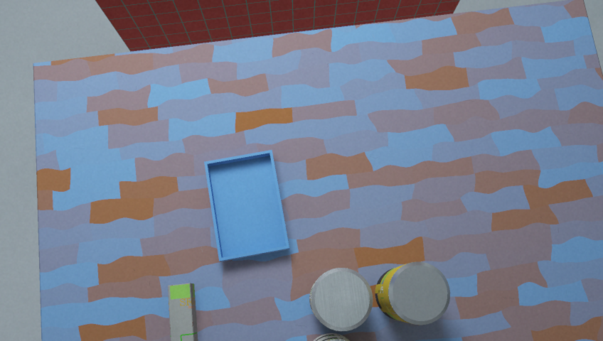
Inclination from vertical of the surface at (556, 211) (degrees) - 90°
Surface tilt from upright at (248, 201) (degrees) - 90°
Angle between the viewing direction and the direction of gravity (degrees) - 12°
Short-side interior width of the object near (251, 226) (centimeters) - 8 centimetres
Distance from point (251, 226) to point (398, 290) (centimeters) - 22 centimetres
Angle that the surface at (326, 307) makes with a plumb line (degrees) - 90°
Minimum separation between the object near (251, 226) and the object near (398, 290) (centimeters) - 12 centimetres
